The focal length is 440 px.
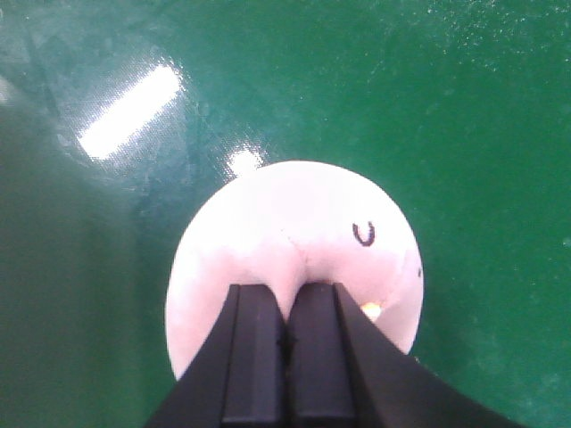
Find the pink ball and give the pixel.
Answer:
(294, 223)

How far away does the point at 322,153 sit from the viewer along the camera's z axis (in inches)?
8.18

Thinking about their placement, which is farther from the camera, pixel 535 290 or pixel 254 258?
pixel 535 290

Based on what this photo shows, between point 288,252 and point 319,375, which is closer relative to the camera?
point 319,375

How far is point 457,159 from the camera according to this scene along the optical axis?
0.669ft

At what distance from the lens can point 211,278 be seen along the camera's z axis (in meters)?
0.125

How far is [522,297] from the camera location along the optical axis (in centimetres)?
19.2

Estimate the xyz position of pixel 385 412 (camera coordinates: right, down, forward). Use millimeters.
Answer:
(14, 30, 63)

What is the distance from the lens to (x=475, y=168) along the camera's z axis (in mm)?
203

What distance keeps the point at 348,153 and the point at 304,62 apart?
0.050 meters

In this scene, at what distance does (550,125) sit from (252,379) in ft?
0.632

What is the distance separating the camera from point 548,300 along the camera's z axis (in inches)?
7.52

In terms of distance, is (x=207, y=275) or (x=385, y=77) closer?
(x=207, y=275)

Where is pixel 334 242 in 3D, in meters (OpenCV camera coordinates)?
(0.013, 0.012, 0.121)

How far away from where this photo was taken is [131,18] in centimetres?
22.2

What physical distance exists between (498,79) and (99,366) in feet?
0.733

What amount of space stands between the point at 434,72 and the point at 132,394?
0.657 ft

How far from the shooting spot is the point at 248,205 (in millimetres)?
126
